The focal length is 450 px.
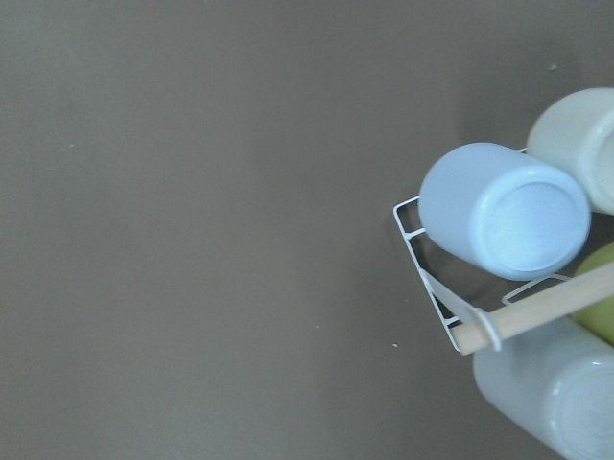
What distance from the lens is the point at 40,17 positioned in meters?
0.398

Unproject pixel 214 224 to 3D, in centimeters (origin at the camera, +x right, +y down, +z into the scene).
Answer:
(-8.2, -0.7, 39.2)

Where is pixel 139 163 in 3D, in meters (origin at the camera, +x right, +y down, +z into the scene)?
(-0.149, -0.061, 0.395)

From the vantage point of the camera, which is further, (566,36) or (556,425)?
(566,36)

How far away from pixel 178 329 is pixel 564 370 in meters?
0.301

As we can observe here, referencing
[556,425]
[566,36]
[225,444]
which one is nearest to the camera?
[556,425]

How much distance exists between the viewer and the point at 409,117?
0.372 metres

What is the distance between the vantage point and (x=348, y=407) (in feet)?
1.272

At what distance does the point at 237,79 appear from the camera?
0.384 m

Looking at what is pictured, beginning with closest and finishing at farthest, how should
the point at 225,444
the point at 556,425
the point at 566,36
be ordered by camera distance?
the point at 556,425, the point at 566,36, the point at 225,444

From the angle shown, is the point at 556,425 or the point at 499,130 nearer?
the point at 556,425

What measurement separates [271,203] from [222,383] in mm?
166

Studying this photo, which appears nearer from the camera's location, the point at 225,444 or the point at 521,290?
the point at 521,290

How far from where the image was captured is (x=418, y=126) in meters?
0.372

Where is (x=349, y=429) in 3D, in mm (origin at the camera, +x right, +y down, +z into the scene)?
(37, 172, 388)

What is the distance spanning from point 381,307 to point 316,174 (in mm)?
126

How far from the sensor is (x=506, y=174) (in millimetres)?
212

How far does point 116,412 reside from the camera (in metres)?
0.408

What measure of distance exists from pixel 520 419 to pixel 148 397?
0.310 metres

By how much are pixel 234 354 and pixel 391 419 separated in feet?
0.484

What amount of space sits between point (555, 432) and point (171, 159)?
0.340 meters

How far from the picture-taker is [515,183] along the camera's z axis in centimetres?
20.9

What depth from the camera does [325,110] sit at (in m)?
0.378
